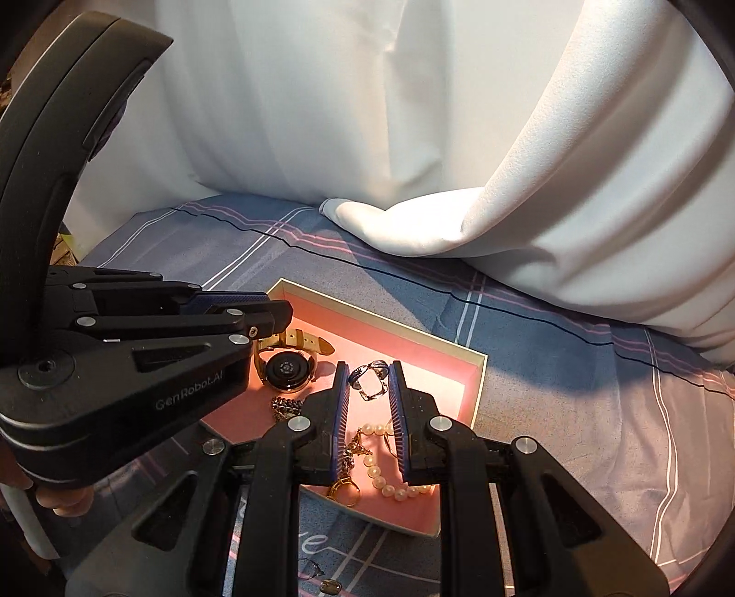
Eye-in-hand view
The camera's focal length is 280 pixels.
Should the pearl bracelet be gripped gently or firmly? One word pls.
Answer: Gently
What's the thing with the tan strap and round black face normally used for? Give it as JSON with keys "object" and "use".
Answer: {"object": "watch", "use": "telling the time"}
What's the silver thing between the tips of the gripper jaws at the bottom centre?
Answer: It's a silver ring with an open, twisted design.
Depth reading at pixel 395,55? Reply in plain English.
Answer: Close to 22.3 cm.
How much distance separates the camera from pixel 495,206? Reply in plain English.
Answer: Somewhere near 16.0 cm.
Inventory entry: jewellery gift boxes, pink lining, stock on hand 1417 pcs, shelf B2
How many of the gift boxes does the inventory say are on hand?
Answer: The inventory lists 1417 pcs on hand.
